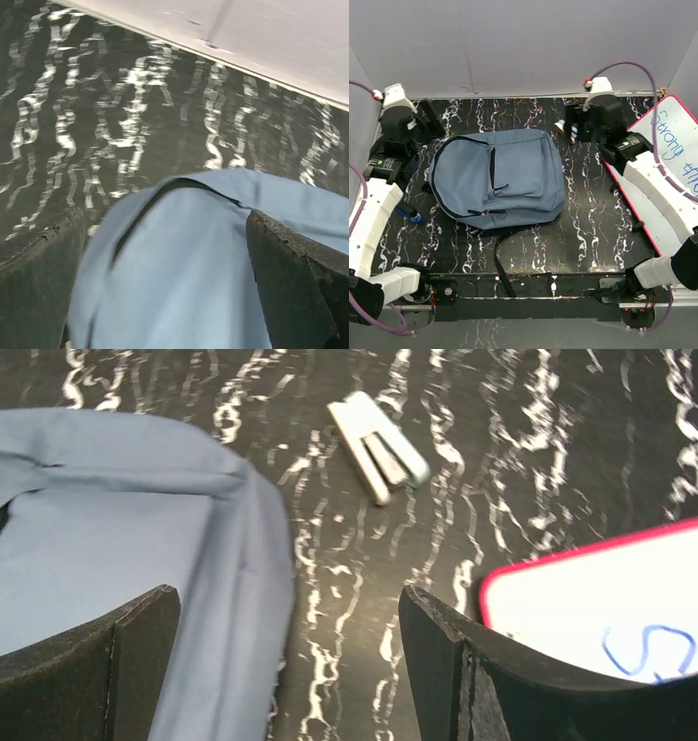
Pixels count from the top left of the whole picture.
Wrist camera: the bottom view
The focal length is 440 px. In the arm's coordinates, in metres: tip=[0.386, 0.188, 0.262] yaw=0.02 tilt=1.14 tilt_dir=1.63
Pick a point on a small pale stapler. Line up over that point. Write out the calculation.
Small pale stapler: pixel (379, 446)
Where the gripper would land: (326, 636)
Error right in the image ≈ 0.053 m
Error up in the image ≈ 0.164 m
Image right, in the arm's axes = (cos(yaw), sin(yaw)) = (cos(0.02), sin(0.02)) = (1.000, 0.020)
Image up, in the arm's axes = (-sin(yaw), cos(yaw)) = (-0.020, 1.000)
Move = error right · image right + error up · image up = 0.053 · (1.000, 0.020) + 0.164 · (-0.020, 1.000) = (0.050, 0.165) m
New position = tip + move = (0.386, 0.188) + (0.050, 0.165) = (0.436, 0.353) m
Distance to move = √(0.050² + 0.165²) = 0.172 m
Lined up to begin with (within 0.02 m)? 0.172 ≥ 0.02, so no
